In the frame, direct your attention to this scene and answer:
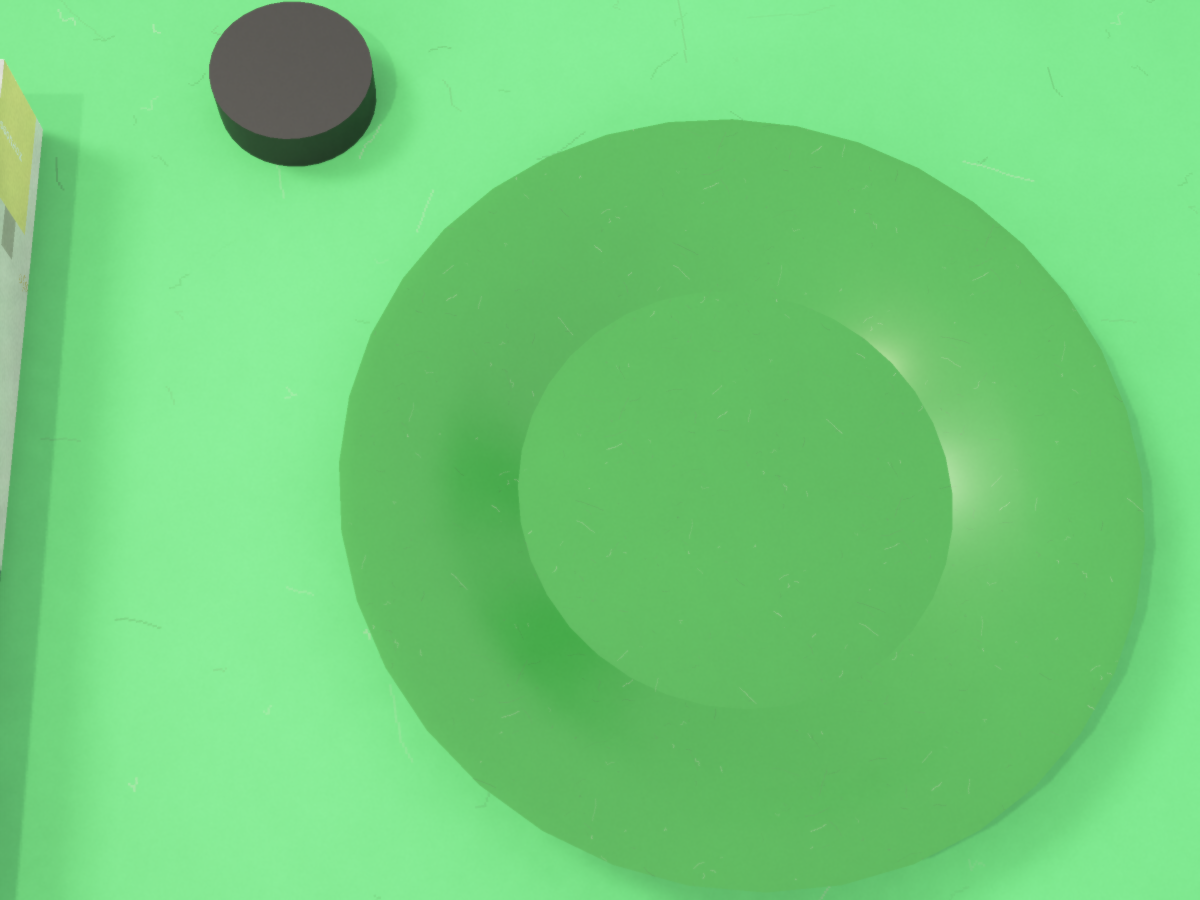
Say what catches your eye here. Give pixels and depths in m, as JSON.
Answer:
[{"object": "cap", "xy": [293, 83], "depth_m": 0.328}]

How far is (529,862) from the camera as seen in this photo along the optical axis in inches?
11.26

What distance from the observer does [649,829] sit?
274 mm

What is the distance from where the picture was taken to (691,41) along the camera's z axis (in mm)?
354

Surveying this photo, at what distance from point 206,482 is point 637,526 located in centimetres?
9.3

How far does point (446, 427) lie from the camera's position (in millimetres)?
304

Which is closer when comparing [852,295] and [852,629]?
[852,629]

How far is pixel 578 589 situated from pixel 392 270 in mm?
87

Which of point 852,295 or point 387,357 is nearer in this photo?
point 387,357

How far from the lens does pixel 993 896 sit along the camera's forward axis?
0.951 feet

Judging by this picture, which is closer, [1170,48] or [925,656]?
[925,656]

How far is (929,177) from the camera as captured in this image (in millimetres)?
325

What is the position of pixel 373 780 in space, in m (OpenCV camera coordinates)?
(-0.046, 0.067, 0.289)

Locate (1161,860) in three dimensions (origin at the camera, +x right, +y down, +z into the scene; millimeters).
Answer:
(116, 85, 294)

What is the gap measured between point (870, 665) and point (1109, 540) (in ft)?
0.185

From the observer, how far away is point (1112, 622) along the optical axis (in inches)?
11.51

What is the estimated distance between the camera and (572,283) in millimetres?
319

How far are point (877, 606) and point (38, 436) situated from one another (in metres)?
0.184
